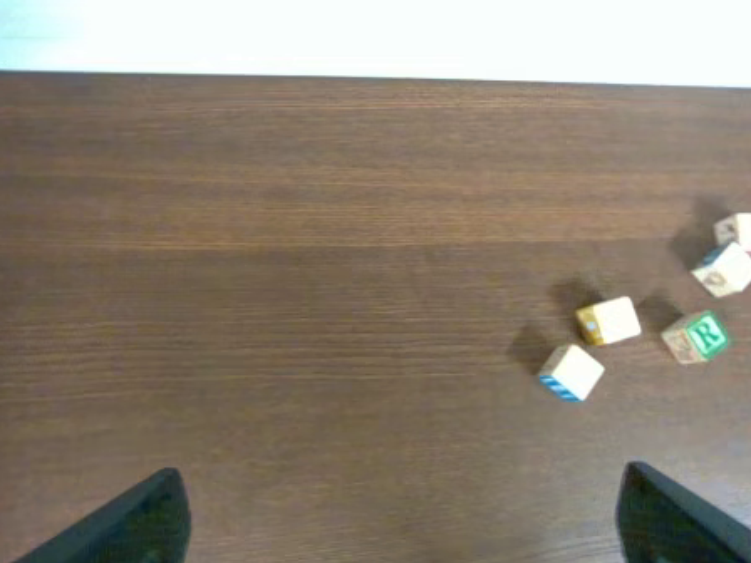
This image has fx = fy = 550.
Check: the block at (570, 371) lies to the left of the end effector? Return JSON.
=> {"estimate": false}
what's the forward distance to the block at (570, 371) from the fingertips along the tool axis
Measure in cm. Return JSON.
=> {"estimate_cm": 26.7}
